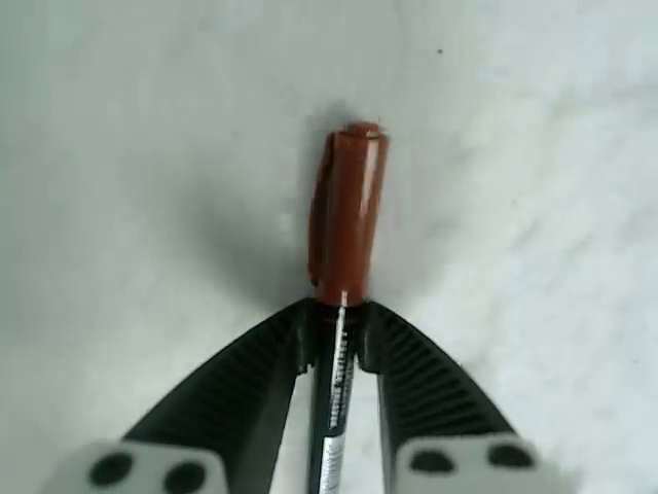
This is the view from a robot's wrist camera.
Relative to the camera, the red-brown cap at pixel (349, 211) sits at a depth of 111 millimeters.
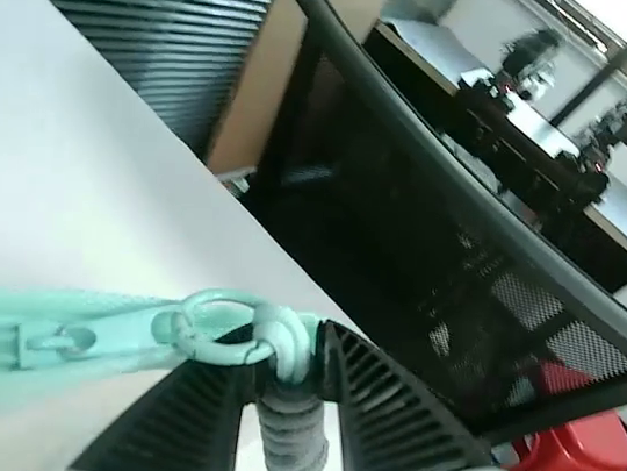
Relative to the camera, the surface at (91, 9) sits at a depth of 878 millimeters.
